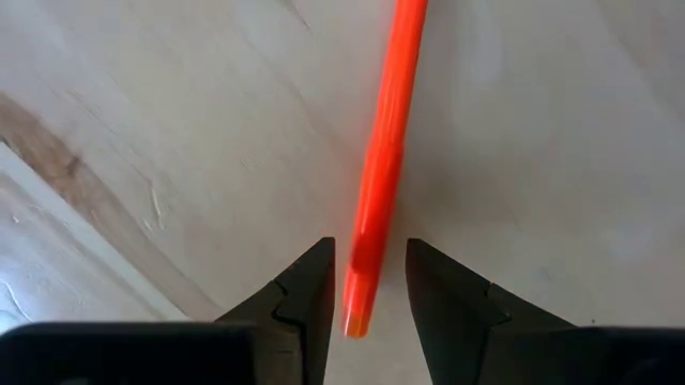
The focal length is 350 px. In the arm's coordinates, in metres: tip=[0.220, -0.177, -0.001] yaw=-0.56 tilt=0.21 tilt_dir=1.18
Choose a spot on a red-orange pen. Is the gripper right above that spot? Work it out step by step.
Red-orange pen: at (386, 145)
Going straight down, the gripper lands at: (376, 255)
Offset right in the picture ≈ 0.003 m
Offset up in the picture ≈ 0.033 m
Picture right, in the arm's axes = (cos(yaw), sin(yaw)) = (cos(-0.56), sin(-0.56)) = (0.847, -0.531)
Picture up, in the arm's axes = (-sin(yaw), cos(yaw)) = (0.531, 0.847)
Move = offset right · picture right + offset up · picture up = 0.003 · (0.847, -0.531) + 0.033 · (0.531, 0.847) = (0.020, 0.026) m
Target = tip + move = (0.220, -0.177) + (0.020, 0.026) = (0.240, -0.151) m
Distance to move = √(0.020² + 0.026²) = 0.033 m
Lined up (within 0.02 m)? 0.033 ≥ 0.02, so no
